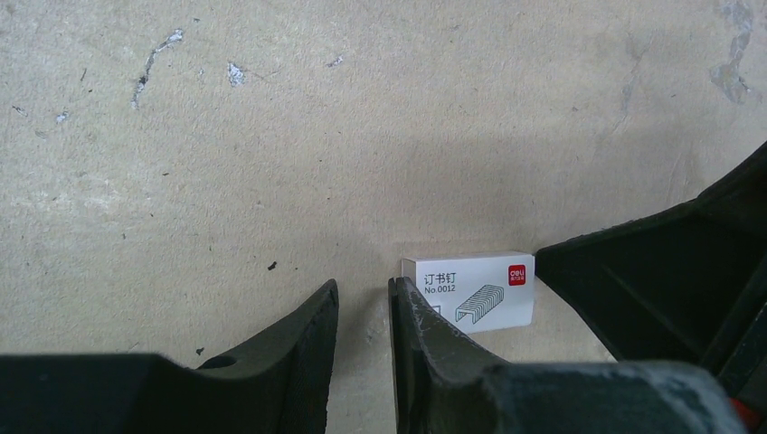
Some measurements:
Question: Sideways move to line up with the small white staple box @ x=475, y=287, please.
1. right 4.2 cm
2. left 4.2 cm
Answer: 1

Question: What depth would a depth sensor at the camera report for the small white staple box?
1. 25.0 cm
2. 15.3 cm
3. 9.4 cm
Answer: 2

